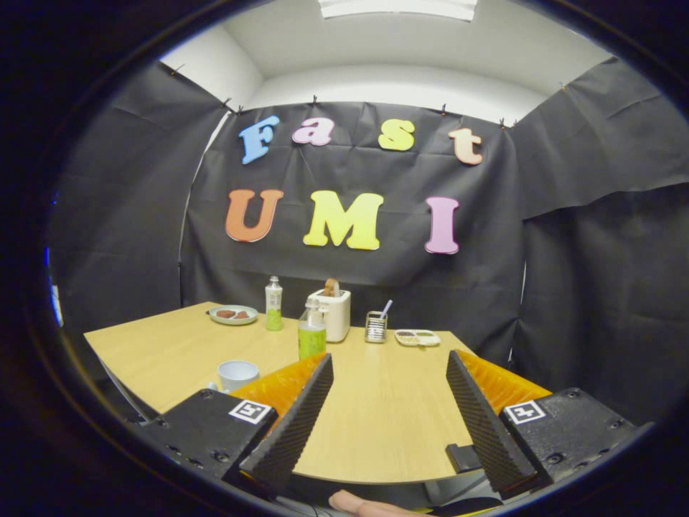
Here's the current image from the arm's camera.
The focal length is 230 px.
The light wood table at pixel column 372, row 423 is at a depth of 31.0 centimeters.
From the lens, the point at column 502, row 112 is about 93.9 centimeters away.
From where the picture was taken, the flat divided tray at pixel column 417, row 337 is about 75.9 centimeters away.
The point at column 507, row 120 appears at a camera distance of 93.0 centimeters.
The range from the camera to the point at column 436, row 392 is 40.5 centimeters.
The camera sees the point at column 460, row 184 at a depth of 98.1 centimeters.
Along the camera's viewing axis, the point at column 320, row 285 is 107.2 centimeters out.
